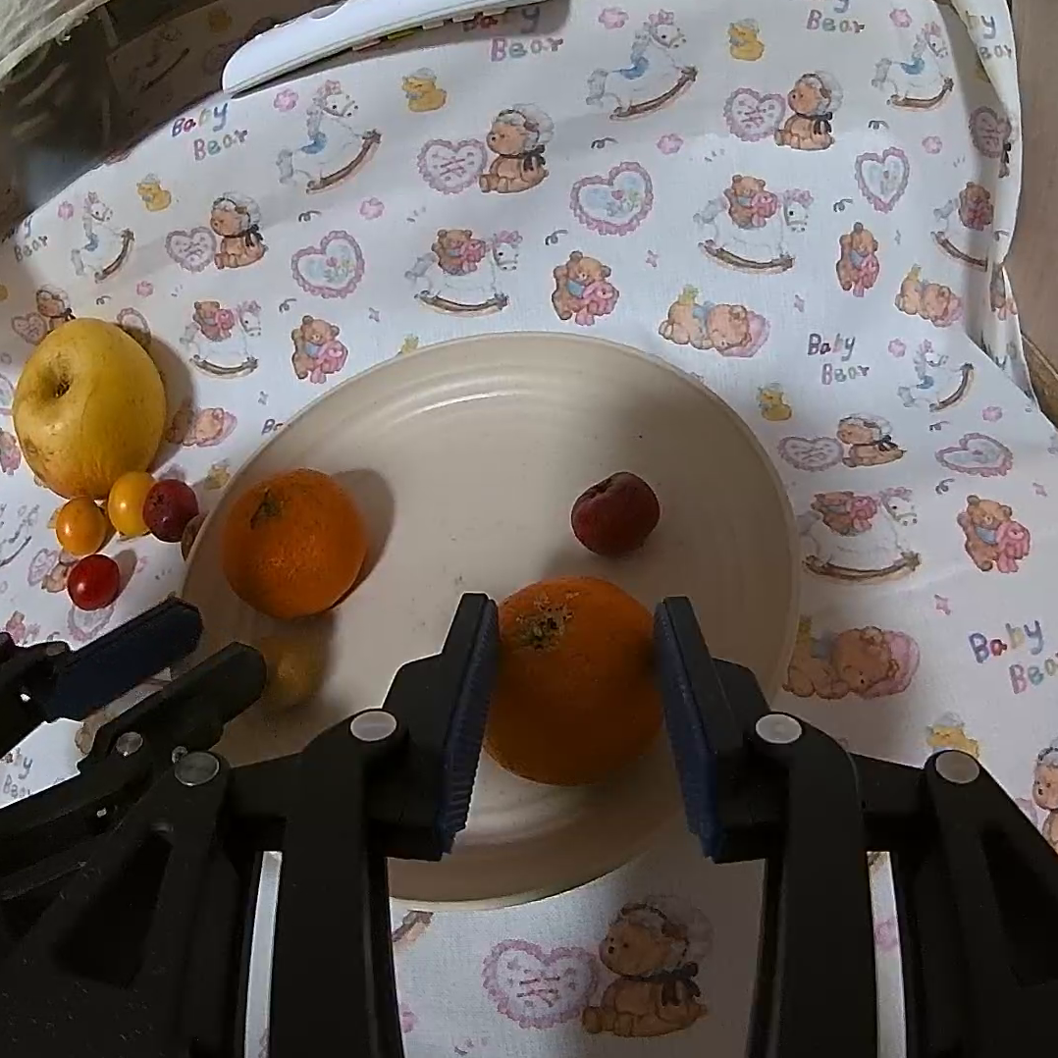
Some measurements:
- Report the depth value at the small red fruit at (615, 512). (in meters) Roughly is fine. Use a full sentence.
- The small red fruit at (615, 512) lies at roughly 0.17 m from the camera.
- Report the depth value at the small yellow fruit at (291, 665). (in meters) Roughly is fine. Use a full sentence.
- The small yellow fruit at (291, 665) lies at roughly 0.16 m from the camera.
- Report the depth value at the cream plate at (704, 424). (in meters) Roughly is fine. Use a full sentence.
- The cream plate at (704, 424) lies at roughly 0.19 m from the camera.
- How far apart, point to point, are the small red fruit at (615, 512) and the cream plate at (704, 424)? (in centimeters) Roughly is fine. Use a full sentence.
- The vector from the small red fruit at (615, 512) to the cream plate at (704, 424) has a length of 4 cm.
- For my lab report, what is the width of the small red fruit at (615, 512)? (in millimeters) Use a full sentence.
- The real width of the small red fruit at (615, 512) is roughly 26 mm.
